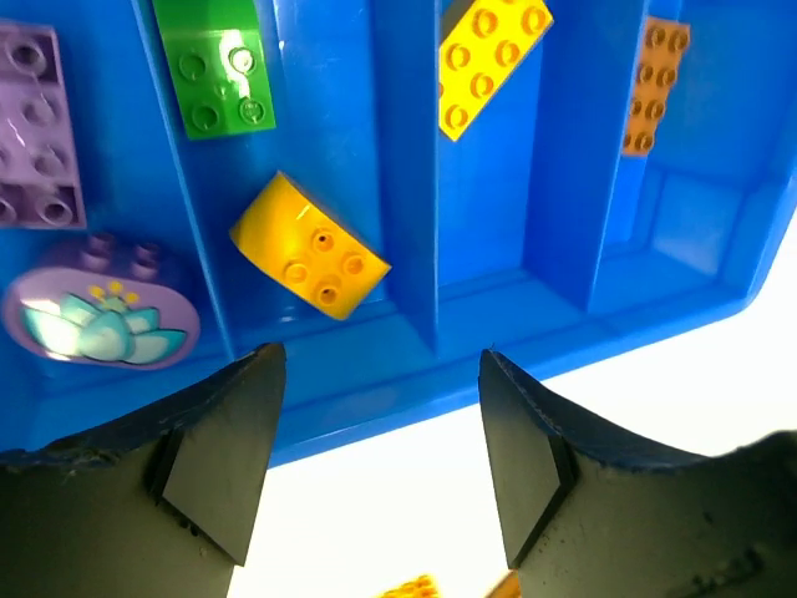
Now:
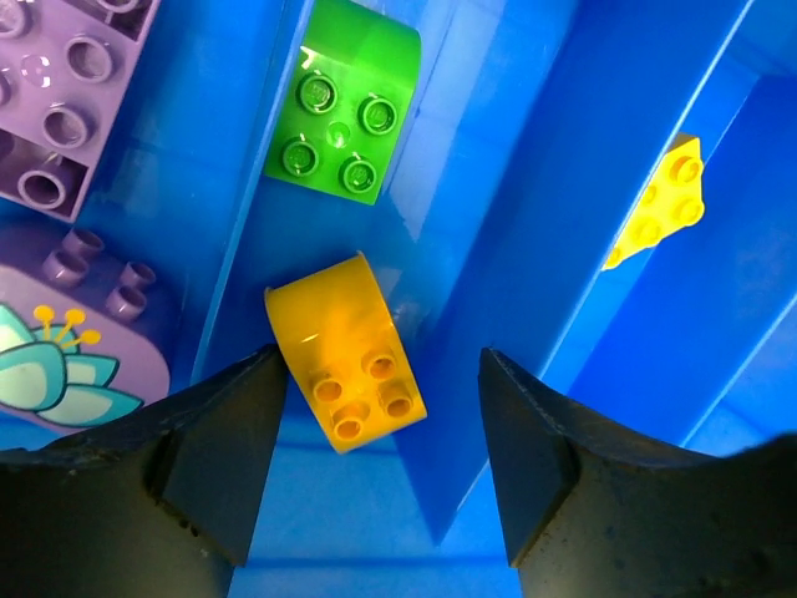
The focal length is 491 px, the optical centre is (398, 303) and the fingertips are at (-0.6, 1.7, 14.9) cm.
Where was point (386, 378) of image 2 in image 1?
[333, 248]
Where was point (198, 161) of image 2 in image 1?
[144, 151]
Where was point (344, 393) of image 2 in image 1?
[309, 271]
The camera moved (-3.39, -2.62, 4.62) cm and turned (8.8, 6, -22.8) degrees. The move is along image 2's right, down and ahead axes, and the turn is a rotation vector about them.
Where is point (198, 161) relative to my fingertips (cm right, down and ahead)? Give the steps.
Match in image 1: (144, 151)
Lens distortion: small
Without the rotation = (144, 151) rotated by (-8.8, -6, 22.8) degrees = (158, 127)
Parallax in x = 158 - 198 = -40 px
Pixels from centre = 158 - 398 = -240 px
Depth = (focal length * move right - pixels from centre * move ahead) / parallax = (491 * (-3.39) - (-240) * 4.62) / (-40) = (-1664.49 - (-1108.8)) / (-40) = -555.69 / (-40) = 13.9 cm
Right of the camera = (x - centre x) * depth / focal length = (198 - 398) * 13.9 / 491 = -5.7 cm
Down from the camera = (y - centre y) * depth / focal length = (161 - 303) * 13.9 / 491 = -4.0 cm
From the fingertips = (right, down, depth) - fingertips = (-5.7, -4.0, 13.9) - (-0.6, 1.7, 14.9) = (-5.1, -5.7, -1.0) cm
If I closed now, would that point be between the fingertips? no
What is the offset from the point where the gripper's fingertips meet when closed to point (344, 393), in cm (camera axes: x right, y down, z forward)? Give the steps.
Match in image 1: (309, 271)
Lens distortion: small
Without the rotation = (309, 271) rotated by (-8.8, -6, 22.8) degrees = (261, 302)
Parallax in y = 302 - 393 = -91 px
Pixels from centre = 302 - 303 = -1 px
Depth = (focal length * move down - pixels from centre * move ahead) / parallax = (491 * (-2.62) - (-1) * 4.62) / (-91) = (-1286.42 - (-4.62)) / (-91) = -1281.8 / (-91) = 14.1 cm
Right of the camera = (x - centre x) * depth / focal length = (344 - 398) * 14.1 / 491 = -1.6 cm
Down from the camera = (y - centre y) * depth / focal length = (393 - 303) * 14.1 / 491 = 2.6 cm
From the fingertips = (right, down, depth) - fingertips = (-1.6, 2.6, 14.1) - (-0.6, 1.7, 14.9) = (-1.0, 0.9, -0.8) cm
If I closed now, would that point be between the fingertips? yes
